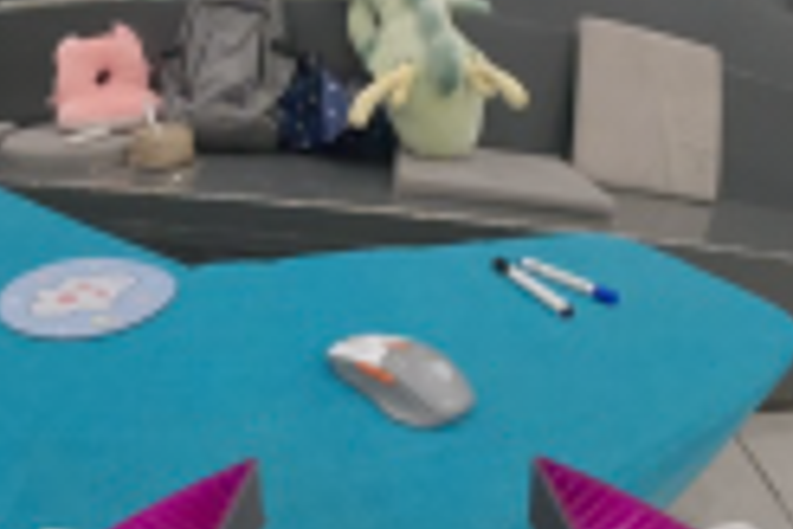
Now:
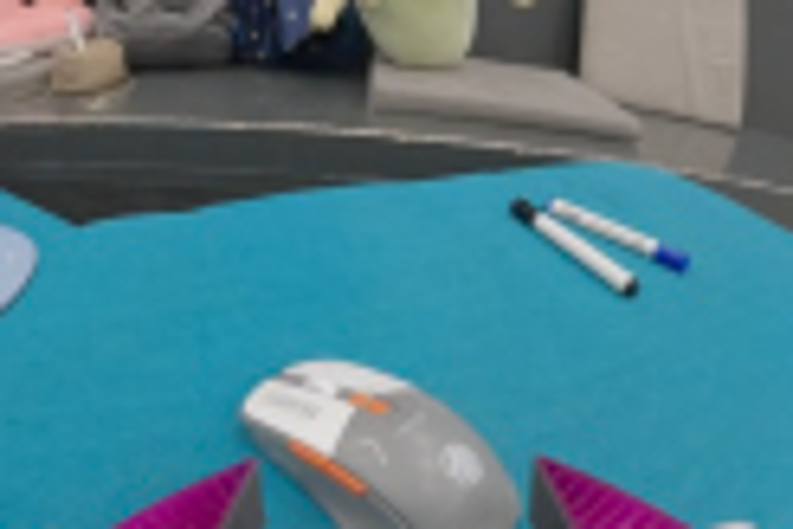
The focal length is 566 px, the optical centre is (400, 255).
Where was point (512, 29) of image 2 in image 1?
[511, 125]
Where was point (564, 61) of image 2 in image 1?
[558, 147]
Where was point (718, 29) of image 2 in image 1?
[695, 113]
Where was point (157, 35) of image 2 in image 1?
[220, 124]
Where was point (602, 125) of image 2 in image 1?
[581, 204]
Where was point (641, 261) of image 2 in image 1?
[583, 298]
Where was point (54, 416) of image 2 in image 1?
[212, 361]
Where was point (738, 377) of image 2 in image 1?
[634, 364]
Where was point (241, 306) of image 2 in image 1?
[317, 314]
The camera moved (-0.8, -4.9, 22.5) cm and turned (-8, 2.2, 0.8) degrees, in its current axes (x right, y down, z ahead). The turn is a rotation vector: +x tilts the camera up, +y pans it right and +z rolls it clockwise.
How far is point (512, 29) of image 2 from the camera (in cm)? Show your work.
Same point in image 1: (511, 125)
Lens distortion: too large to triangulate
Depth by eye ~ 122.4 cm
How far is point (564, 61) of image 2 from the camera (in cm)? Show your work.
Same point in image 1: (558, 147)
Lens distortion: too large to triangulate
Depth by eye ~ 126.5 cm
